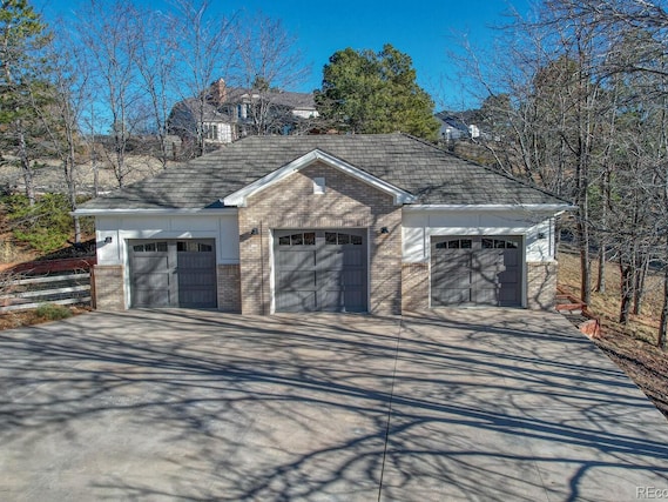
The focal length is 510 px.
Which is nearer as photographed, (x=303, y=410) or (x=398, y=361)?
(x=303, y=410)

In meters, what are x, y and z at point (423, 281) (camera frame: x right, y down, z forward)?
(2.35, 0.80, 13.50)

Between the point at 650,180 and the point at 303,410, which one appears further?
the point at 650,180

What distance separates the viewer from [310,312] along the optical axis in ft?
44.0

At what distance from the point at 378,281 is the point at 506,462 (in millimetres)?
7114

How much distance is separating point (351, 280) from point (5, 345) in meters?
7.84

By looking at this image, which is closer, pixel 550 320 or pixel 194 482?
pixel 194 482

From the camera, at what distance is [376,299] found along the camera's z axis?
13020 millimetres

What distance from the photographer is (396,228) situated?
41.7 feet

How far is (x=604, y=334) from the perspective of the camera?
13.6 meters

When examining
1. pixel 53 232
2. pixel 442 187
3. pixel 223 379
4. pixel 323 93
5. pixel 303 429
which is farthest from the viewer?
pixel 323 93

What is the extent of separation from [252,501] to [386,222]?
836 cm

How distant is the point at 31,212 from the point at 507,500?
22467 millimetres

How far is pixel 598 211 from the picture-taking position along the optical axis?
15831mm

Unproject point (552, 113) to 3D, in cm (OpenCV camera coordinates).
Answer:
(695, -437, 1632)

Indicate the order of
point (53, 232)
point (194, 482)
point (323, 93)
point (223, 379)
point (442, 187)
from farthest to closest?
point (323, 93), point (53, 232), point (442, 187), point (223, 379), point (194, 482)

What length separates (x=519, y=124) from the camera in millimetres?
19132

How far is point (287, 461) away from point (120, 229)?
972 cm

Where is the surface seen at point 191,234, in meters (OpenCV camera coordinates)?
(-3.75, -0.43, 13.59)

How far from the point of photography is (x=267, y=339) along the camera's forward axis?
11138 millimetres

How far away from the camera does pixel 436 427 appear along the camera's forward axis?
6.98m

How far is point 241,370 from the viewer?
9139 mm

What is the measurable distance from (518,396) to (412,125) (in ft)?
73.8
